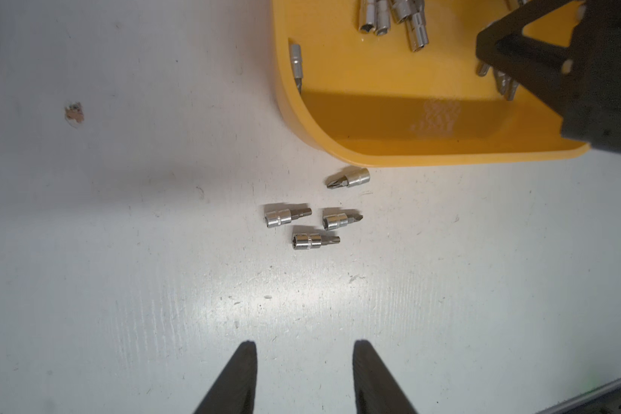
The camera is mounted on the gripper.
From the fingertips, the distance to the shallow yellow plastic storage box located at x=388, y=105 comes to 0.18 m.
